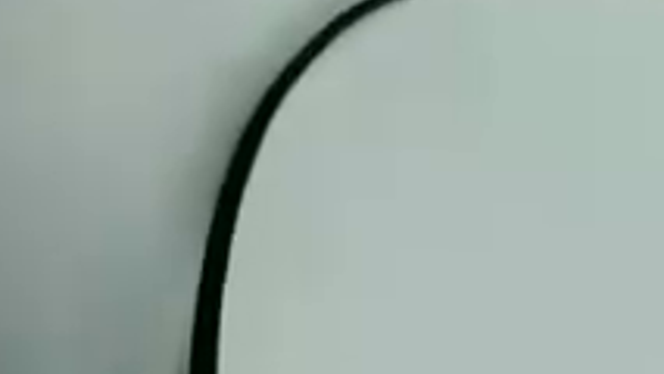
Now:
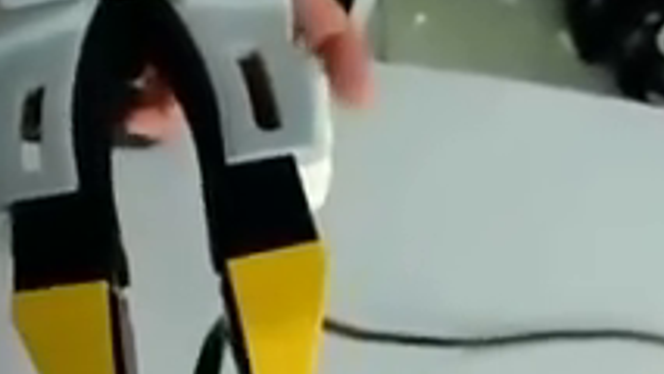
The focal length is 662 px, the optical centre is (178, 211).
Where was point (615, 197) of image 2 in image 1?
out of view
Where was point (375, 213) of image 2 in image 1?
out of view
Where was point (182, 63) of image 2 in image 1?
moved
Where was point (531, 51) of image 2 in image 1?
out of view
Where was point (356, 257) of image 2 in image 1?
out of view
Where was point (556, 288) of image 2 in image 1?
out of view
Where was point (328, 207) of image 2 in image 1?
out of view
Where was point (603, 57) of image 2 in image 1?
out of view
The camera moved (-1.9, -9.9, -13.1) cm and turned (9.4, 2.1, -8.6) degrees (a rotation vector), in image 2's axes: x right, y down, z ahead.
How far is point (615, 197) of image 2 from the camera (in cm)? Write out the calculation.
In image 1: out of view, so can't triangulate
Depth by eye ≈ 55.4 cm
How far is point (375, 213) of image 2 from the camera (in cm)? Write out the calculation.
In image 1: out of view, so can't triangulate
Depth by eye ≈ 47.2 cm
